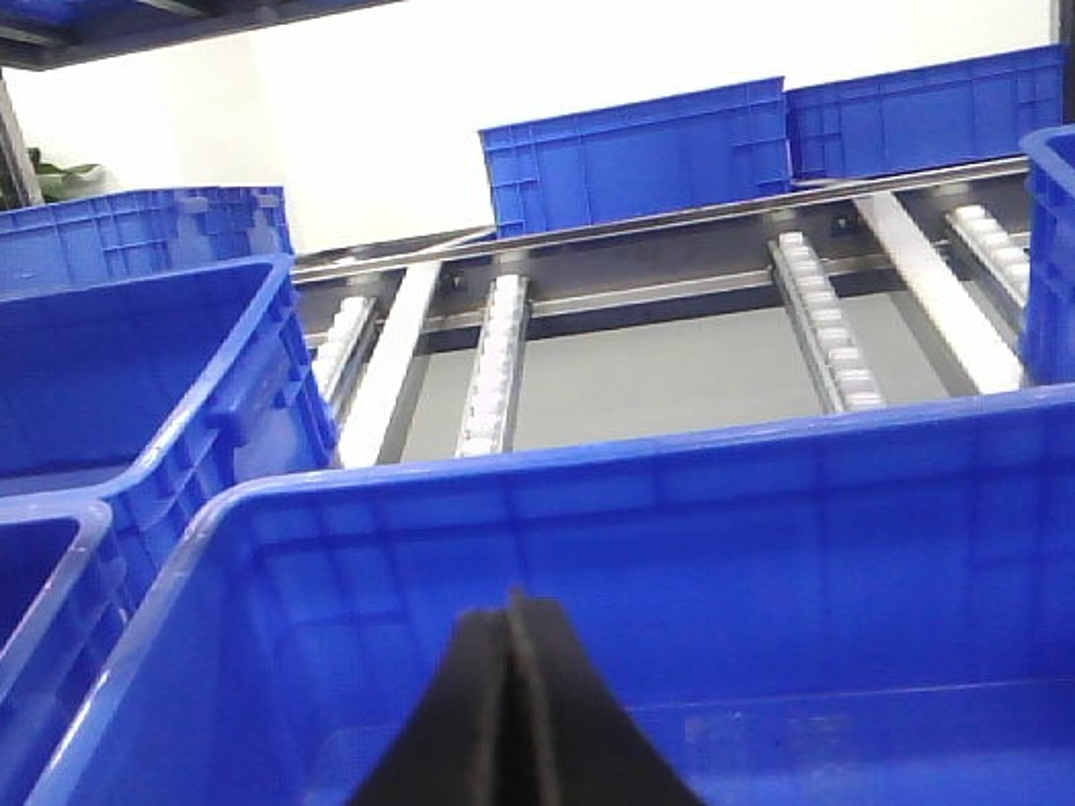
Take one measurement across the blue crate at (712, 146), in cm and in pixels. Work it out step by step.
True size ≈ 38.7 cm
Opposite edges: (490, 183), (784, 134)
Size in the image = √((784 - 490)² + (183 - 134)²) = 298 px
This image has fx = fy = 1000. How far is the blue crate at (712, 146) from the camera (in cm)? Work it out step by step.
Distance = focal length · true size / size in the image = 1000 · 38.7 / 298 = 129.9 cm
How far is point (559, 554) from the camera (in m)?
0.466
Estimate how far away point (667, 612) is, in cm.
47.9
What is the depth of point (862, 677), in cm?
48.8
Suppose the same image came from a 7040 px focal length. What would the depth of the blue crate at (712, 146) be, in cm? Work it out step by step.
Distance = focal length · true size / size in the image = 7040 · 38.7 / 298 = 914.3 cm
